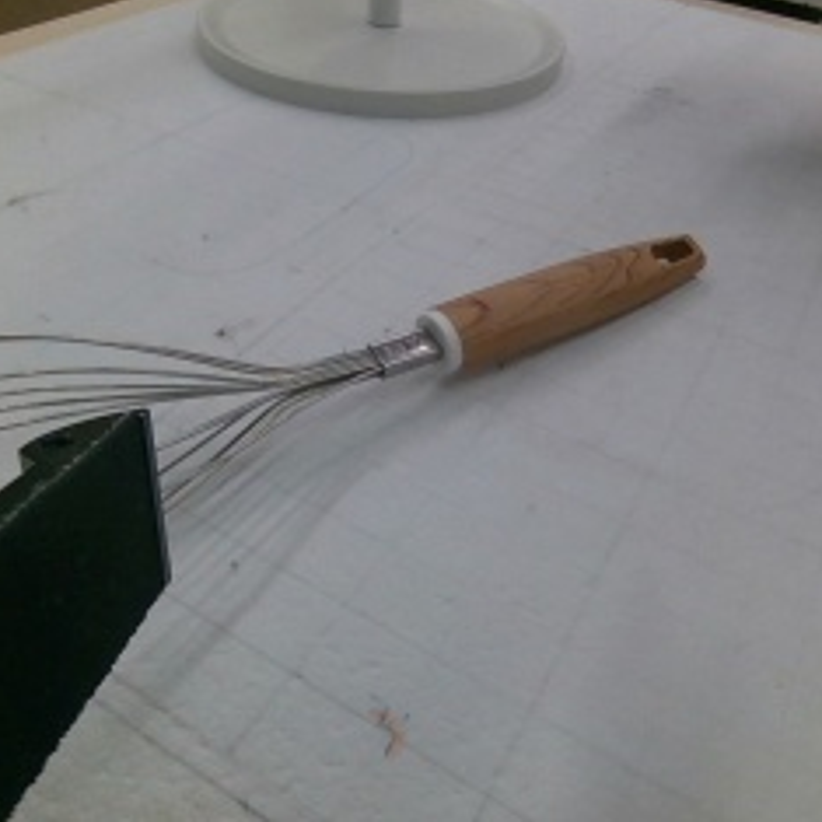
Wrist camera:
width of the light wooden handle at (508, 320)? -> 22 millimeters.
Give the 3D distance separating the light wooden handle at (508, 320) and the short stamped metal ferrule at (404, 355). -> 35 millimeters.
